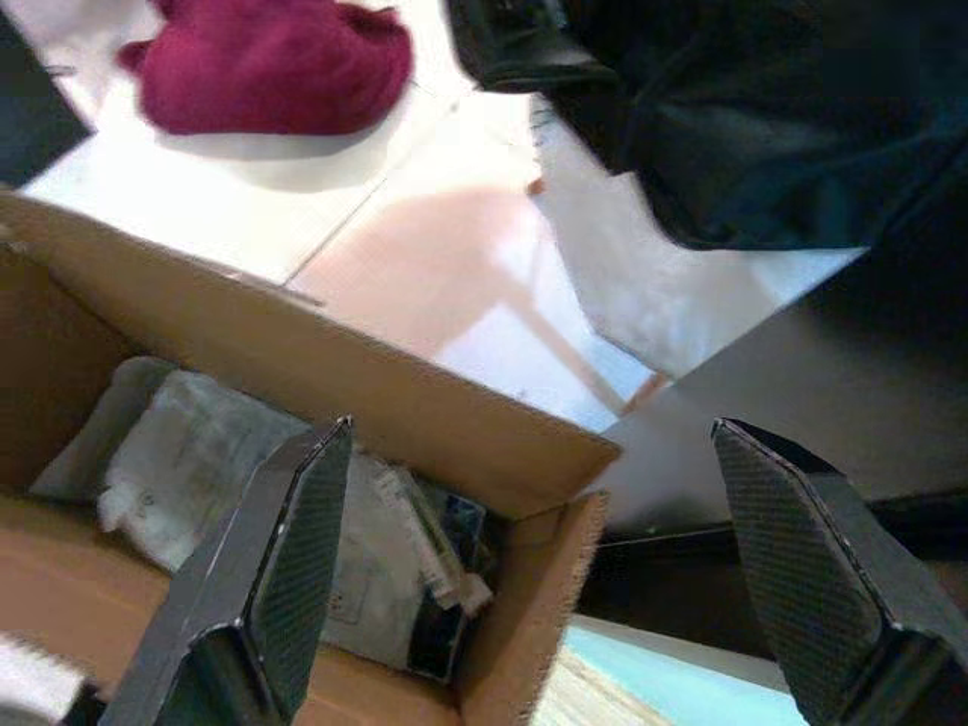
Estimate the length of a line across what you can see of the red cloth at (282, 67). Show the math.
True span ≈ 41.0 cm
Endpoints: (126, 67), (412, 67)
Apparent span = 412 - 126 = 286 px
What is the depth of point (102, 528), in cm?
53.2
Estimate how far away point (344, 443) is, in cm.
10.7
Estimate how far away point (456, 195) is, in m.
0.90
